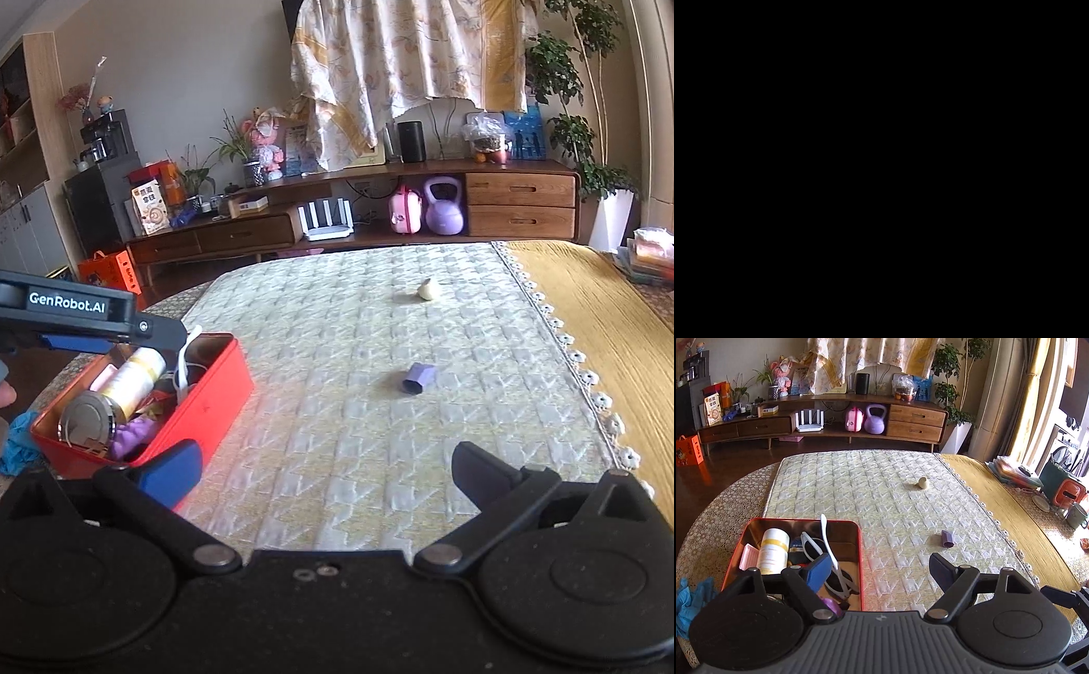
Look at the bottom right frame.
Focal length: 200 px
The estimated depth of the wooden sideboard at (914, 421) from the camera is 1.588m.
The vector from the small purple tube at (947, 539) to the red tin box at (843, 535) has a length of 0.191m.
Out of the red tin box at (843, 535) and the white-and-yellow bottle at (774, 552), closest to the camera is the white-and-yellow bottle.
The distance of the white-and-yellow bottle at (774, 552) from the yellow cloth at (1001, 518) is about 0.511m.
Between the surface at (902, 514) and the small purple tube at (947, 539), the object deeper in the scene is the surface at (902, 514).
